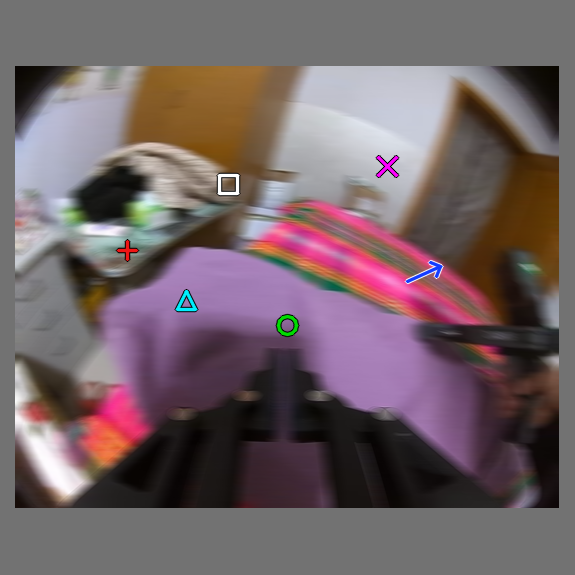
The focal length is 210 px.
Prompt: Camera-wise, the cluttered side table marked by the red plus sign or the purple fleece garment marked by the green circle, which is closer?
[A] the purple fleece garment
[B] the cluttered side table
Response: [A]

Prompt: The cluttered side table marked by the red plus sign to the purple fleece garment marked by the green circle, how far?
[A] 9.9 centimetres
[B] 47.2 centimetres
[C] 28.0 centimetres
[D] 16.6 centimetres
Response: [B]

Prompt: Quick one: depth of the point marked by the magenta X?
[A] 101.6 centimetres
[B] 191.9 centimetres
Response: [A]

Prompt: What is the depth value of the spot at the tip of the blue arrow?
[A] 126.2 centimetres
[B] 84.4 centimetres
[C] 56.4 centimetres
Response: [C]

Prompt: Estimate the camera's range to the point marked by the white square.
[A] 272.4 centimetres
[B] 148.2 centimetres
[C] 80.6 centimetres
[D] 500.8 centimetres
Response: [C]

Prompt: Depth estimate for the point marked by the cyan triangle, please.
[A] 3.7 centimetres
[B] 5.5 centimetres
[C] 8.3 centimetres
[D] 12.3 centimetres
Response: [D]

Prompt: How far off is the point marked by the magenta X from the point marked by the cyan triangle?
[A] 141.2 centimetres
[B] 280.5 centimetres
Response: [A]

